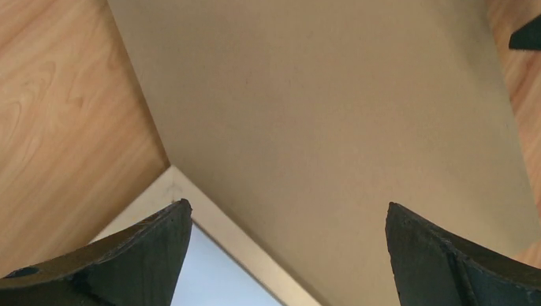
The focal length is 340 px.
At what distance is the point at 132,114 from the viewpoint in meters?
0.23

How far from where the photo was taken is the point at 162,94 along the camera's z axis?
0.734 ft

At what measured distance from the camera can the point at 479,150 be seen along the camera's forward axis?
29.6 centimetres

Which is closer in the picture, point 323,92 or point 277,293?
point 277,293

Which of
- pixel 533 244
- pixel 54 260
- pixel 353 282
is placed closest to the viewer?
pixel 54 260

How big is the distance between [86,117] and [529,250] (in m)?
0.40

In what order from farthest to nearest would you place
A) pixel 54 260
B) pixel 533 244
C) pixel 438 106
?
pixel 533 244 → pixel 438 106 → pixel 54 260

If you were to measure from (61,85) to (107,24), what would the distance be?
0.05 metres

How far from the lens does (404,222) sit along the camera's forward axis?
0.12m

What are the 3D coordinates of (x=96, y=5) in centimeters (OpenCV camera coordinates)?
(-11.4, -9.6, 23.4)

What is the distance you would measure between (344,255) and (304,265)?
0.03 m

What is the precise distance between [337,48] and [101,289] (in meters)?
0.23

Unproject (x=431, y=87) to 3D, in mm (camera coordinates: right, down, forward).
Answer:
(138, -56, 285)

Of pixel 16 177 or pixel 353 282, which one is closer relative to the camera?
pixel 16 177

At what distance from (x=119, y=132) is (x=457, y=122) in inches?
10.63

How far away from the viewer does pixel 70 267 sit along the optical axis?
3.10 inches

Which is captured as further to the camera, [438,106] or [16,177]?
[438,106]

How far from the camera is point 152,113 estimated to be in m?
0.22

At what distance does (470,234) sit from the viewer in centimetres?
28.9

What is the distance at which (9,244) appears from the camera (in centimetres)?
20.7

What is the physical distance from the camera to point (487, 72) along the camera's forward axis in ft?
1.00

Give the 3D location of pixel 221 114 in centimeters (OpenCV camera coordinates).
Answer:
(-3.2, -2.5, 23.3)

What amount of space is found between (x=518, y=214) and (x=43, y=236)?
15.25 inches
